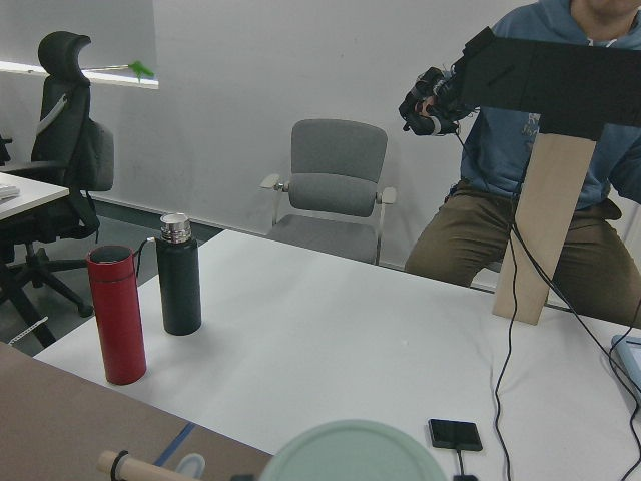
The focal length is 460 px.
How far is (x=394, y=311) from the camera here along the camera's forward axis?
100.6cm

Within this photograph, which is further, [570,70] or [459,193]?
[459,193]

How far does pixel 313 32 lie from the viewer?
7.167ft

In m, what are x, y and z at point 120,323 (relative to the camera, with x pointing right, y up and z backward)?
(-0.303, -0.123, -0.705)

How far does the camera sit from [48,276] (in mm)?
2169

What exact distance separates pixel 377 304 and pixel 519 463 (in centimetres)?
43.1

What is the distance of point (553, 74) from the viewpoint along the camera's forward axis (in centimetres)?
80.9

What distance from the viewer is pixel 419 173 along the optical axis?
2276 millimetres

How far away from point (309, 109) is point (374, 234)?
73.2 cm

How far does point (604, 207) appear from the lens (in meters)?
1.278

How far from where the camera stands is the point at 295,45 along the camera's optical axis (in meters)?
2.238

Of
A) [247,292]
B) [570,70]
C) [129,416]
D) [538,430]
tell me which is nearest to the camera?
[129,416]

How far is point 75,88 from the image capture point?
6.573ft

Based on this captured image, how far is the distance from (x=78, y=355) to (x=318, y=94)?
180.0 cm

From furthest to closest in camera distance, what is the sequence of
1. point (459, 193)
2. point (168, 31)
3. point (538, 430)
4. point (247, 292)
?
point (168, 31) > point (459, 193) > point (247, 292) > point (538, 430)

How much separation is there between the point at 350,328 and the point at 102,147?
1.662 meters

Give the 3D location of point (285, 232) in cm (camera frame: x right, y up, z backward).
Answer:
(-15.5, 4.2, -208.1)

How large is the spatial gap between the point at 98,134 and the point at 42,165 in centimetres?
32.5

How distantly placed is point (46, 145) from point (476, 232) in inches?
76.42

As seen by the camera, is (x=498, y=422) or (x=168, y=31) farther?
(x=168, y=31)

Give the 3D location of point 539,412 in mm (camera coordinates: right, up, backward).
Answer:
(361, -281, -767)

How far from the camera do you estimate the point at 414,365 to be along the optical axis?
0.849 metres

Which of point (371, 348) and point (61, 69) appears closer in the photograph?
point (371, 348)
